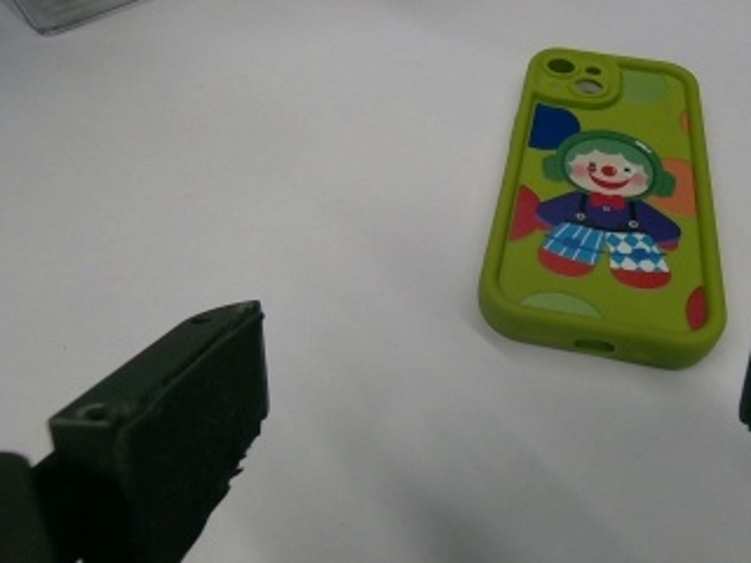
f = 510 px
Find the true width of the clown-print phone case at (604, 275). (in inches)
About 2.9 in.
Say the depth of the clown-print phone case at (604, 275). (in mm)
About 164 mm.
